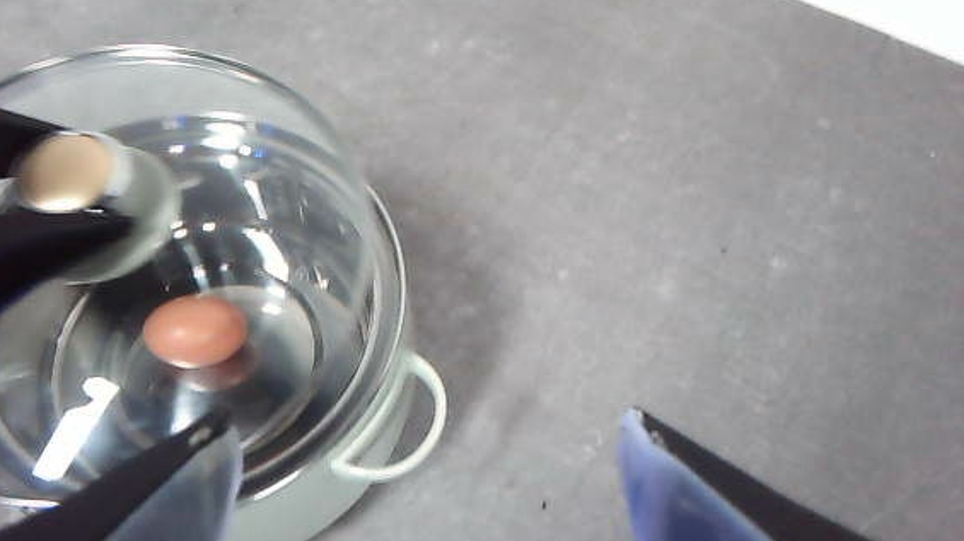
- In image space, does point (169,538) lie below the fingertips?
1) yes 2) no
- 1) yes
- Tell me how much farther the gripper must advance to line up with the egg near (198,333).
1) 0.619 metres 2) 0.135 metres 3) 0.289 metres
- 3) 0.289 metres
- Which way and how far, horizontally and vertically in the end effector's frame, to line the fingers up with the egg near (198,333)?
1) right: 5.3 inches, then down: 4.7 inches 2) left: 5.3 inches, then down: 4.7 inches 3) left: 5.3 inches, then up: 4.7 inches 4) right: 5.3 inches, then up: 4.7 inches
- 2) left: 5.3 inches, then down: 4.7 inches
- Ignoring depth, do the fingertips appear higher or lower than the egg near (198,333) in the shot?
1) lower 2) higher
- 1) lower
